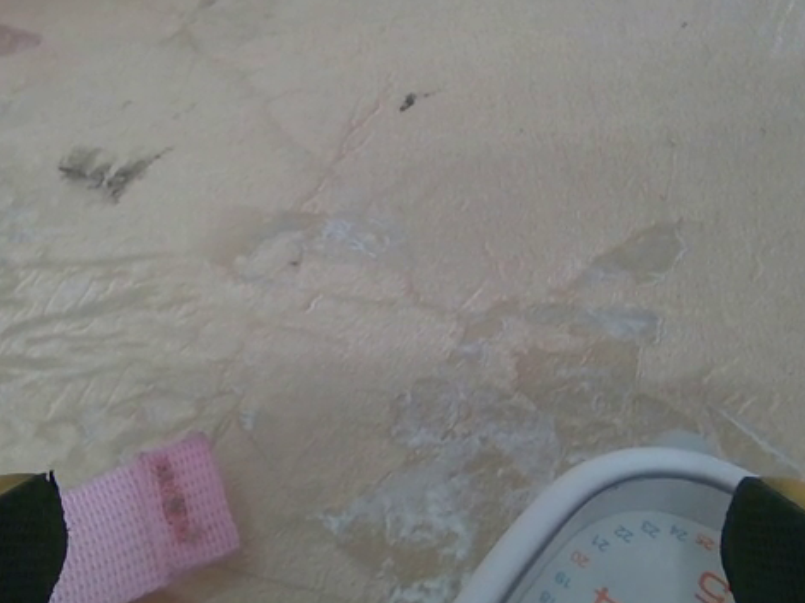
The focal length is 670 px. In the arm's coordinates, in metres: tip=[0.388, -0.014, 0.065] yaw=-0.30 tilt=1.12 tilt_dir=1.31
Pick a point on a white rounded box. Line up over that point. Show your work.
White rounded box: at (614, 578)
Where the gripper would land: (418, 593)
Error right in the image ≈ 0.035 m
Error up in the image ≈ -0.001 m
Image right, in the arm's axes = (cos(yaw), sin(yaw)) = (cos(-0.30), sin(-0.30)) = (0.955, -0.296)
Image up, in the arm's axes = (-sin(yaw), cos(yaw)) = (0.296, 0.955)
Move = error right * image right + error up * image up = 0.035 * (0.955, -0.296) + (-0.001) * (0.296, 0.955) = (0.033, -0.011) m
New position = tip + move = (0.388, -0.014) + (0.033, -0.011) = (0.421, -0.025) m
Distance to move = sqrt(0.033^2 + (-0.011)^2) = 0.035 m
Lined up already (within 0.02 m)? 0.035 >= 0.02, so no
